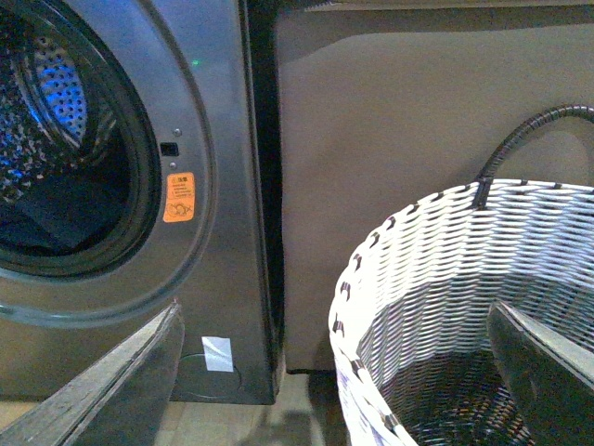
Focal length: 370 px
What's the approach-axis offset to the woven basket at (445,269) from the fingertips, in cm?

about 25.8 centimeters

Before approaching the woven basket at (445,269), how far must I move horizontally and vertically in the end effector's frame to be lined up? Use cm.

right by 15.7 centimeters / down by 17.8 centimeters

